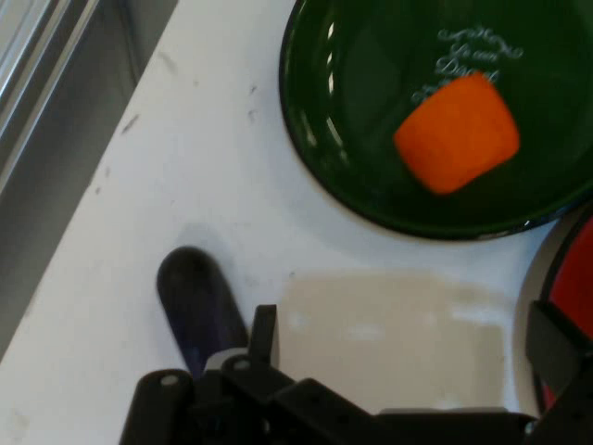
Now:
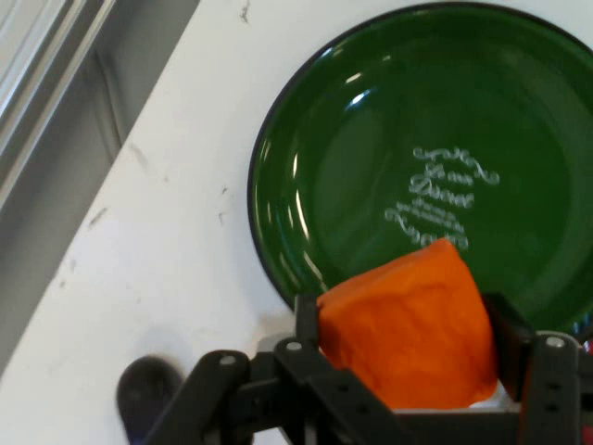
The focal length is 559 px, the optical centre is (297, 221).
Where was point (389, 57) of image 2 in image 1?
out of view
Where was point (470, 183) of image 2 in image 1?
[494, 59]
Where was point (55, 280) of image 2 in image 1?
[90, 187]
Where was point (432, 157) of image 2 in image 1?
[456, 37]
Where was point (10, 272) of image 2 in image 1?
[42, 195]
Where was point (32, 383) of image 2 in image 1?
[73, 285]
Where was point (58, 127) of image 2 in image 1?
[83, 52]
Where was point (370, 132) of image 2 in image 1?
[394, 19]
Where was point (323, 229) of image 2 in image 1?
[352, 116]
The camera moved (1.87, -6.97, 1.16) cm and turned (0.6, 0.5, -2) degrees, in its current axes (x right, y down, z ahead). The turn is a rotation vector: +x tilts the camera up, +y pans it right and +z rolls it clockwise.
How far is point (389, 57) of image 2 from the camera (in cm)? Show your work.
Same point in image 1: out of view, so can't triangulate
Estimated depth ≈ 35.9 cm
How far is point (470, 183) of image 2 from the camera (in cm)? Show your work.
Same point in image 1: (494, 59)
Lens distortion: small
With the camera's turn undone = (494, 59) rotated by (-0.6, -0.5, 2) degrees = (493, 73)
Shift in y = 73 - 183 = -110 px
Pixels from centre = 73 - 221 = -148 px
Depth = (focal length · move down - pixels from centre · move ahead) / shift = (559 · (-6.97) - (-148) · 1.16) / (-110) = (-3896.23 - (-171.68)) / (-110) = -3724.55 / (-110) = 33.9 cm
